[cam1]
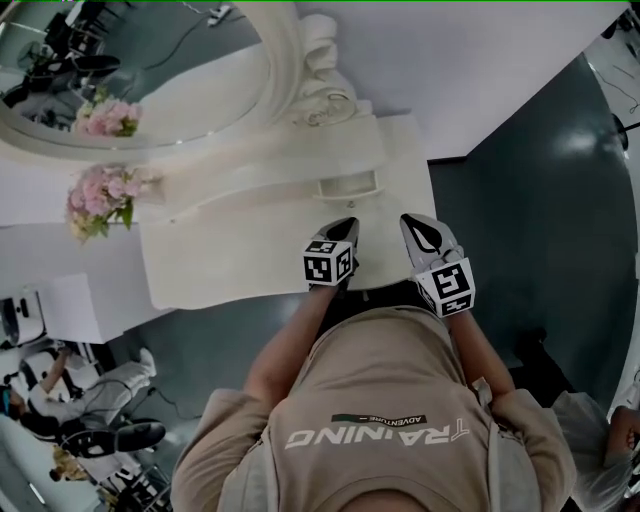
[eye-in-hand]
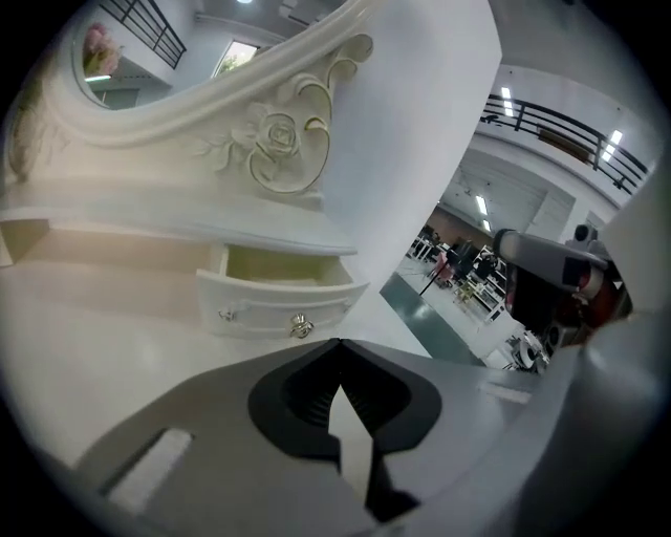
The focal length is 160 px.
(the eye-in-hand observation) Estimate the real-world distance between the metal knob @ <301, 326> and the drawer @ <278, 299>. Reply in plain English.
Measured point to point, the metal knob @ <301, 326> and the drawer @ <278, 299> are 1.6 in apart.
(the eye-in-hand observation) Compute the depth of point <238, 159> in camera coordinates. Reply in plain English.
From the lens, point <238, 159> is about 6.8 in away.
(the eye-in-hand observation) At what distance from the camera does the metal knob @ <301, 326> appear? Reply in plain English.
In camera coordinates, the metal knob @ <301, 326> has a depth of 5.6 in.
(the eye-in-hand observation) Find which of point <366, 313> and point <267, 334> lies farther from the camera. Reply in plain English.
For point <366, 313> versus point <267, 334>, the deeper object is point <366, 313>.
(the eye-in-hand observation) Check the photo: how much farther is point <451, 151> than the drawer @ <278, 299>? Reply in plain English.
Compared with the drawer @ <278, 299>, point <451, 151> is farther from the lens by 12.4 in.
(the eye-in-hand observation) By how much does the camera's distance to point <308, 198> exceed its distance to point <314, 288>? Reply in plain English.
Taking point <314, 288> as the reference, point <308, 198> is farther away by 4.9 in.
